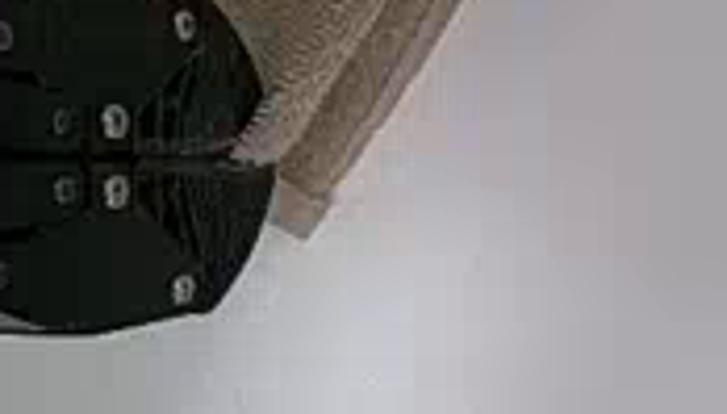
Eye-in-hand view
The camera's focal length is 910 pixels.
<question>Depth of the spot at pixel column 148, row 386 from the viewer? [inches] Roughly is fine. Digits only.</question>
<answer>11</answer>
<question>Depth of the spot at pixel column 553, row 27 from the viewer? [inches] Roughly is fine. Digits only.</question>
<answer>12</answer>
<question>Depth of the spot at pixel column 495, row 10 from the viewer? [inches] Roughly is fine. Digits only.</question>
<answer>12</answer>
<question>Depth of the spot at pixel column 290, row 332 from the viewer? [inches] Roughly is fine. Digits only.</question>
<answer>12</answer>
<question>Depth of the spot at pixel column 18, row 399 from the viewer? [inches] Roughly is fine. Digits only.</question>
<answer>11</answer>
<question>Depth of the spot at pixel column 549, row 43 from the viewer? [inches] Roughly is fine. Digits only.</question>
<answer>12</answer>
